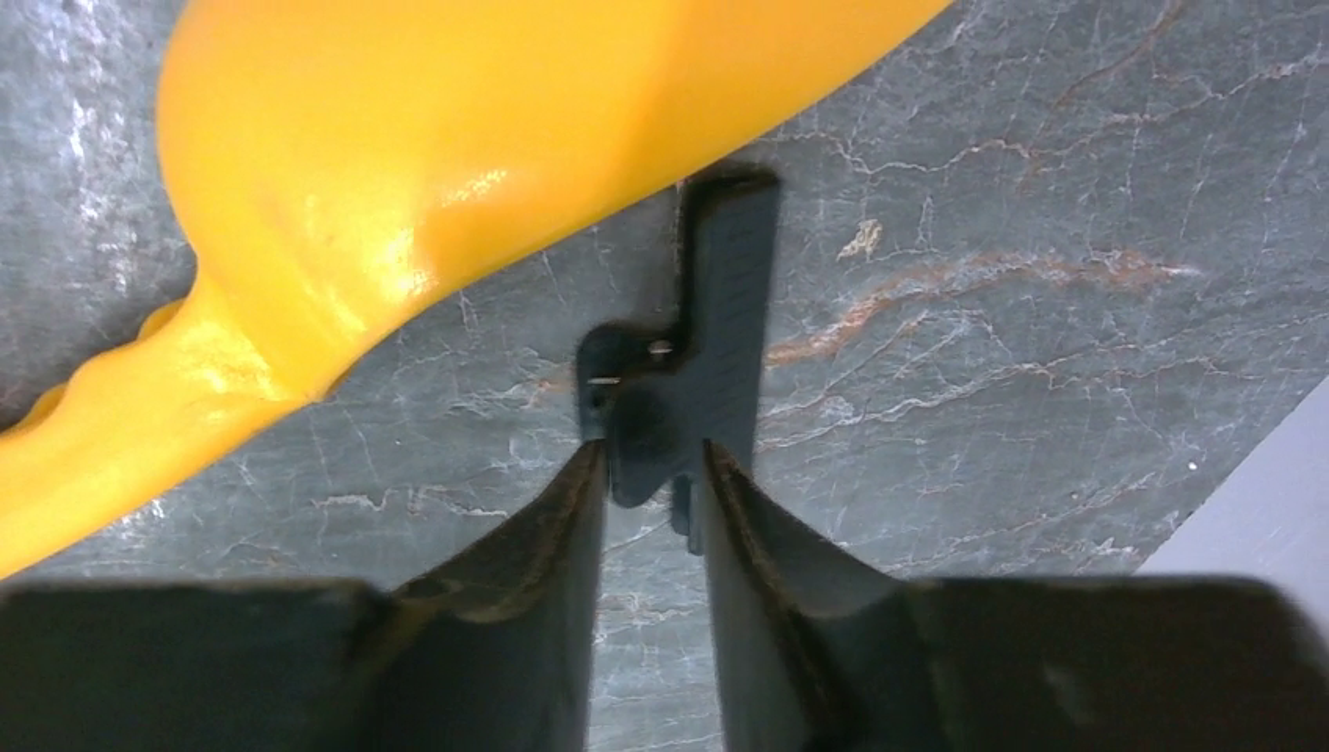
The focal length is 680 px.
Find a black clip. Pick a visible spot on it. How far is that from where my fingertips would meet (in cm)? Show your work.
Where the fingertips would meet: pixel (652, 457), depth ≈ 14.9 cm
Black clip: pixel (666, 379), depth ≈ 14.6 cm
Ahead = object depth - fingertip depth = 14.6 - 14.9 = -0.3 cm
Right of the fingertips ≈ 0.3 cm
Down from the fingertips ≈ -1.7 cm
Straight-line distance = √(ahead² + right² + down²) = √((-0.3)² + 0.3² + (-1.7)²) = 1.8 cm
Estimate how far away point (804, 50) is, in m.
0.071
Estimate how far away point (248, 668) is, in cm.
3.2
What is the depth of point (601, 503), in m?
0.131
